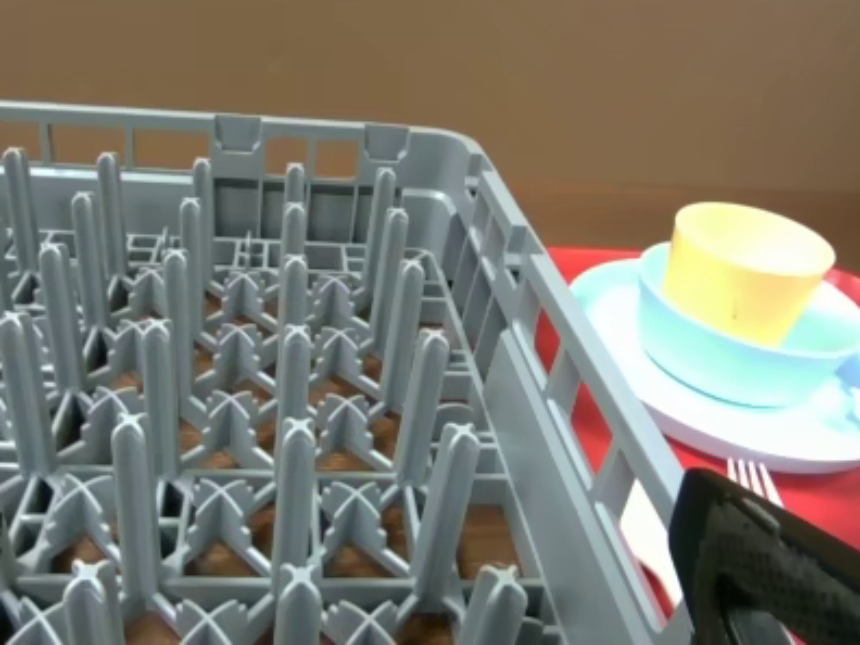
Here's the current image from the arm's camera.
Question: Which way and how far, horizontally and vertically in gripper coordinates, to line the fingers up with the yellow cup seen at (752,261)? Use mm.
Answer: The in-plane displacement from the gripper axis to the yellow cup seen at (752,261) amounts to 197 millimetres to the right and 76 millimetres down.

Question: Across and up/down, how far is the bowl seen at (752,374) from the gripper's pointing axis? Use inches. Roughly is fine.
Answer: The sideways and vertical offset from the gripper's axis to the bowl seen at (752,374) is 8 inches to the right and 5 inches down.

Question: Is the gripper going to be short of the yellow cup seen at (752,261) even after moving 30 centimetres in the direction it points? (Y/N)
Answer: N

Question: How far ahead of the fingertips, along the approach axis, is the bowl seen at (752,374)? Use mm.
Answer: Only counting the approach direction, the bowl seen at (752,374) is forward of the fingertip plane by 208 millimetres.

